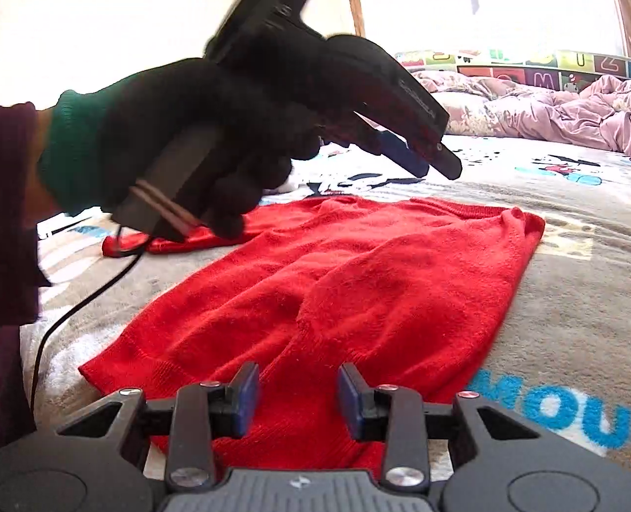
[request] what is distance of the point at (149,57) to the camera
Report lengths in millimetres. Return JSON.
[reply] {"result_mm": 1688}
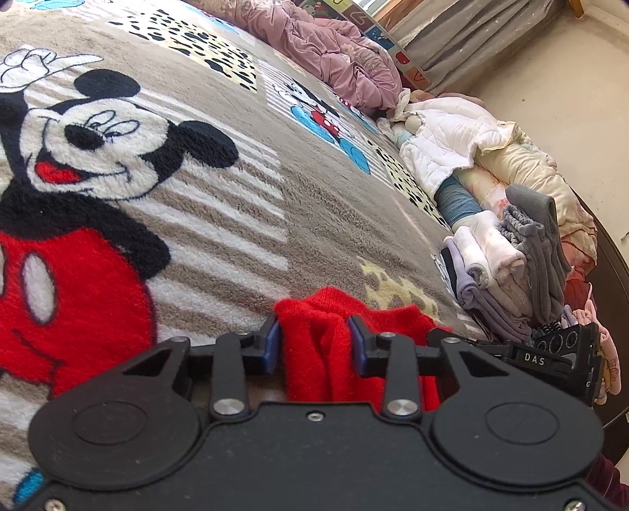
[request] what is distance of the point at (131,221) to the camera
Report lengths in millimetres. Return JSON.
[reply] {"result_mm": 123}
